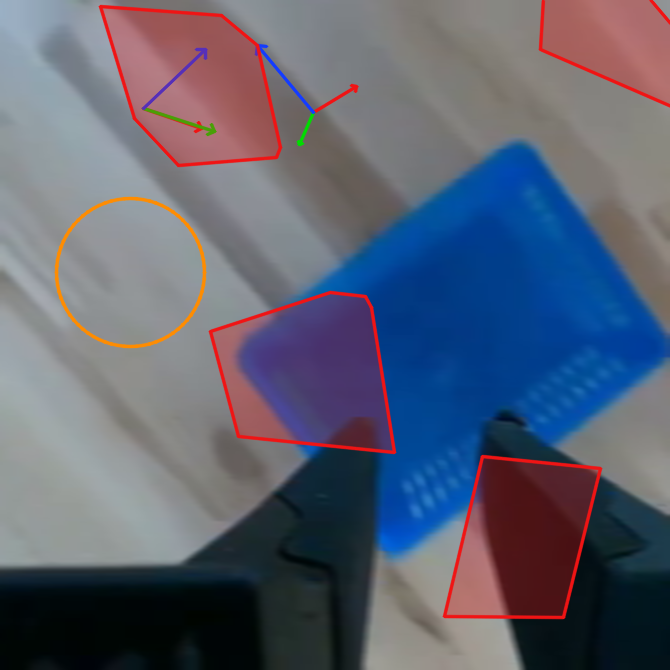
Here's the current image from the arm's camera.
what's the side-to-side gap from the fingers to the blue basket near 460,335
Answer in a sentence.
The TCP must translate sideways to align with the blue basket near 460,335, by 36 mm to the right.
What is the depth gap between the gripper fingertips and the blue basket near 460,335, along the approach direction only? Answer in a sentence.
The blue basket near 460,335 lies ahead of the gripper tips, along the gripper axis, by 196 mm.
